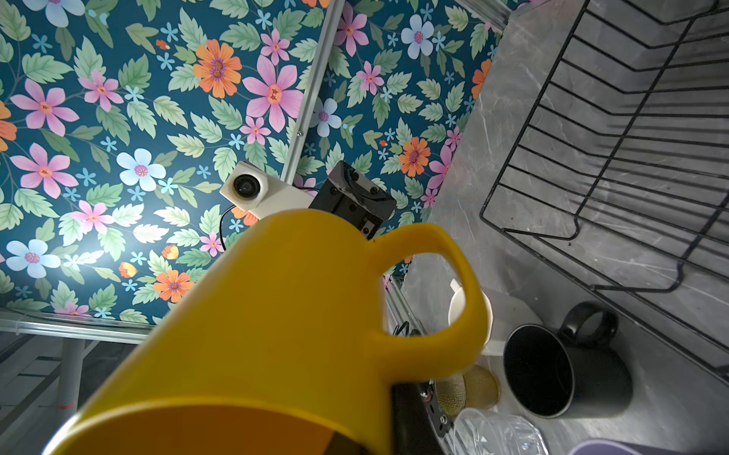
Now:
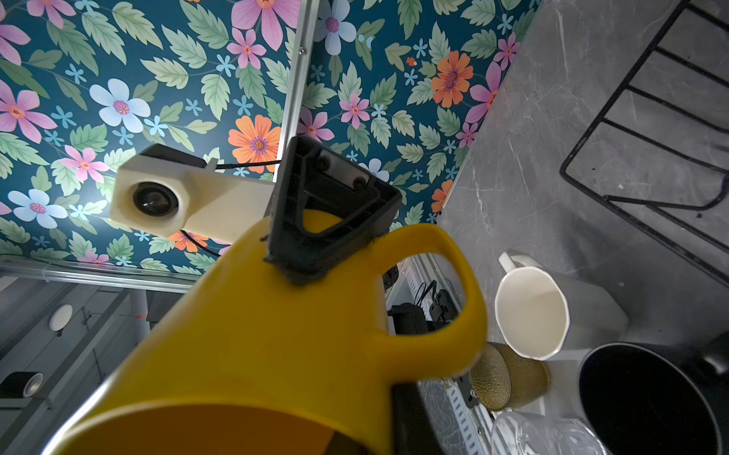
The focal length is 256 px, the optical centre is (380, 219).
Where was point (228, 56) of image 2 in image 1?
[239, 135]
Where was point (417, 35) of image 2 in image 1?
[387, 125]
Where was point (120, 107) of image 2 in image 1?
[140, 170]
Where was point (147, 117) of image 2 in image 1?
[161, 179]
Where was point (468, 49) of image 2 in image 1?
[425, 136]
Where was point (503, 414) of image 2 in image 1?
[462, 416]
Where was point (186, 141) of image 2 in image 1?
[192, 198]
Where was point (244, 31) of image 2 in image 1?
[255, 118]
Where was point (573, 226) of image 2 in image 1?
[503, 260]
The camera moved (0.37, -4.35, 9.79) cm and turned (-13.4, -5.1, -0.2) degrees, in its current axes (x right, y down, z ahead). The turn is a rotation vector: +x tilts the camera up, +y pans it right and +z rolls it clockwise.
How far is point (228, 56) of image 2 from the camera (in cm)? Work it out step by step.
In image 1: (239, 135)
Lens distortion: small, but non-square pixels can throw off triangulation
Depth: about 47.4 cm
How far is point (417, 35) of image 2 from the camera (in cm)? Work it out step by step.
In image 1: (387, 125)
Lens distortion: small, but non-square pixels can throw off triangulation
Depth: about 51.4 cm
